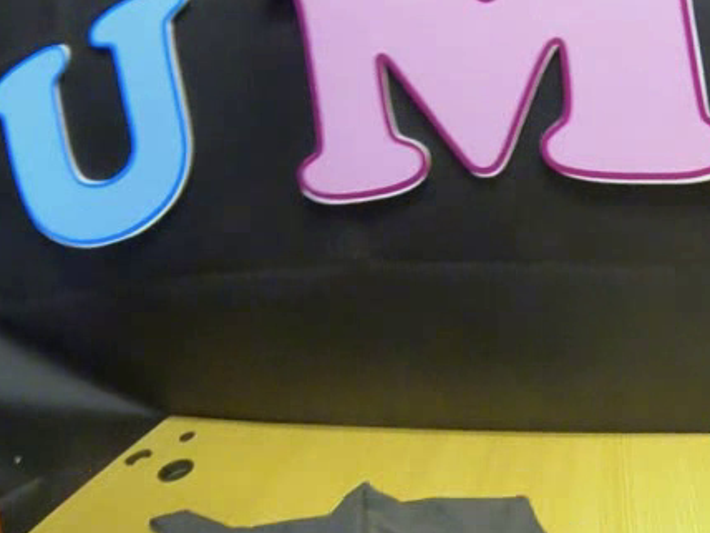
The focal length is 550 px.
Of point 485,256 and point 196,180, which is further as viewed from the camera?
point 196,180

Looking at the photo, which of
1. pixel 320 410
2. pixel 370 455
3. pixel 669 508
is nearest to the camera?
pixel 669 508

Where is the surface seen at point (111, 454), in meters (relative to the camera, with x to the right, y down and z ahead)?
(-0.408, 0.307, 0.749)

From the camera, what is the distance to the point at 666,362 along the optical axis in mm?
440

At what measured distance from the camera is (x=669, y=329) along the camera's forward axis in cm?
42.2

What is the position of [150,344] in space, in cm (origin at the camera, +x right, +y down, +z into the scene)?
(-27.3, 10.0, 66.3)

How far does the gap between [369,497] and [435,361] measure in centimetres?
17.2

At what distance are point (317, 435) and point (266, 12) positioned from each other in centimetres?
54.5

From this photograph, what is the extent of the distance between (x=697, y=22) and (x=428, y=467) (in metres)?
0.55

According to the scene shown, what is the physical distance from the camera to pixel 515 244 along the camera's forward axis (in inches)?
17.29

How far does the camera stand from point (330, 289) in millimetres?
529

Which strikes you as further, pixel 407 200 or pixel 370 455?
pixel 370 455

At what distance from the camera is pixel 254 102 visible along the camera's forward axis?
45.3cm

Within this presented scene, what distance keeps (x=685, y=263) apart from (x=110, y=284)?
627 millimetres

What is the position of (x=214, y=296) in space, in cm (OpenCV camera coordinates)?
(-15.7, 3.1, 58.3)

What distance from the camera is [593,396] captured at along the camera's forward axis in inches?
19.30

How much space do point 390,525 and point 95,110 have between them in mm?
567

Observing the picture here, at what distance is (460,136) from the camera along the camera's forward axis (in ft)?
1.34

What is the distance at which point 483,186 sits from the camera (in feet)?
1.39

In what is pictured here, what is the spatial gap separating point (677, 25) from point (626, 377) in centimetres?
37.9

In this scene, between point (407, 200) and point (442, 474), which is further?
point (442, 474)

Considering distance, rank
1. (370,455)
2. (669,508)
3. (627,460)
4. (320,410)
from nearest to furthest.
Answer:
(669,508) → (627,460) → (370,455) → (320,410)

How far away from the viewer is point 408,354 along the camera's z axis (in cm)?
54.1
